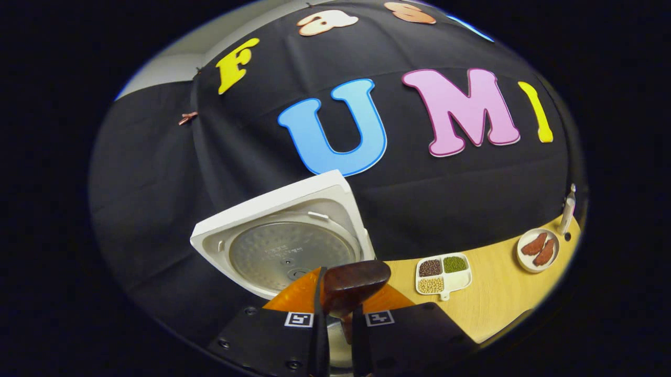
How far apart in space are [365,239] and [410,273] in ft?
1.134

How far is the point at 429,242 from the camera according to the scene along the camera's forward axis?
489mm

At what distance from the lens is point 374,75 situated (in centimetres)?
35.4

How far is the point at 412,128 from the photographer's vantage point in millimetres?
390

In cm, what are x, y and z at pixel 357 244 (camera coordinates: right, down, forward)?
(2.6, 7.5, 20.2)

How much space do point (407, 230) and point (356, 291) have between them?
491 mm

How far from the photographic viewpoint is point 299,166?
51.6cm

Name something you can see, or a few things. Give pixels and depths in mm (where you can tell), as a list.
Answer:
- wooden spoon [353, 286]: 64 mm
- open lid [283, 240]: 189 mm
- table [498, 299]

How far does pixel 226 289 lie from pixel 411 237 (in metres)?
0.925

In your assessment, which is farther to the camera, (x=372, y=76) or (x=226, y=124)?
(x=226, y=124)

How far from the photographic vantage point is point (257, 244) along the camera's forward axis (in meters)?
0.185

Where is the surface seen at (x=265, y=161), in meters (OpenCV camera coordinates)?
(-0.237, -0.117, 0.515)

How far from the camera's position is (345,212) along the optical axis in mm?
181

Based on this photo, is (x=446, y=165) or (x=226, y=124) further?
(x=226, y=124)

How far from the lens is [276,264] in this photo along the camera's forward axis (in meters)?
0.206

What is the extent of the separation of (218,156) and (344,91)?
0.493 m

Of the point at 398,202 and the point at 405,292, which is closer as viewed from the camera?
the point at 405,292

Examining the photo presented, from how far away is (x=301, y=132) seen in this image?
46.4cm
